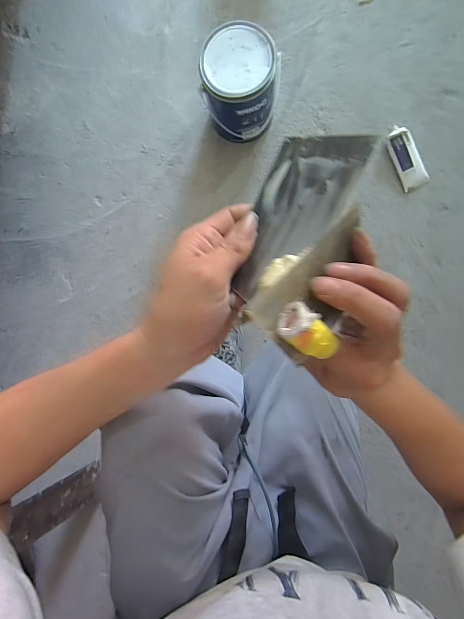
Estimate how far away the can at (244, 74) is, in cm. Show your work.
Endpoints: (239, 21), (239, 142)
True size: about 26.1 cm
Size in the image = 142 - 21 = 121 px
Focal length: about 310 px
Distance from the camera = focal length * true size / size in the image = 310 * 26.1 / 121 = 66.9 cm
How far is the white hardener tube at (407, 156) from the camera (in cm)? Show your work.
Endpoints: (394, 127), (418, 187)
True size: about 14.5 cm
Size in the image = sqrt((418 - 394)^2 + (187 - 127)^2) = 65 px
Distance from the camera = focal length * true size / size in the image = 310 * 14.5 / 65 = 69.2 cm
